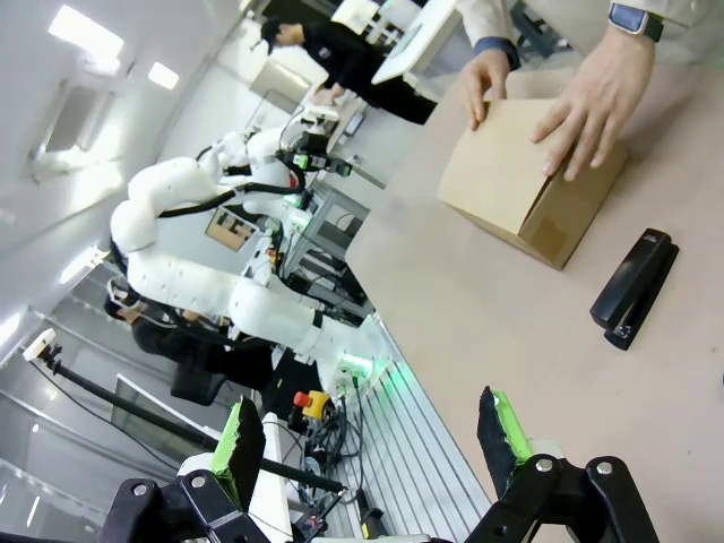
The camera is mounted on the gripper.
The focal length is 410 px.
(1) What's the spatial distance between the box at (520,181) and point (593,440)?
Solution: It comes to 30.4 centimetres.
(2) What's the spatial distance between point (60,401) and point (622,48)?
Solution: It comes to 418.4 centimetres.
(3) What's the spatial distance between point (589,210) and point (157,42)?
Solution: It comes to 402.8 centimetres.
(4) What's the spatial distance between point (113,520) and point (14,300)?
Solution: It comes to 370.2 centimetres.
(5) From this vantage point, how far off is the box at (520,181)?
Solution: Its depth is about 46.2 centimetres.
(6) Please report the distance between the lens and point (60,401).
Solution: Looks like 294.2 centimetres.
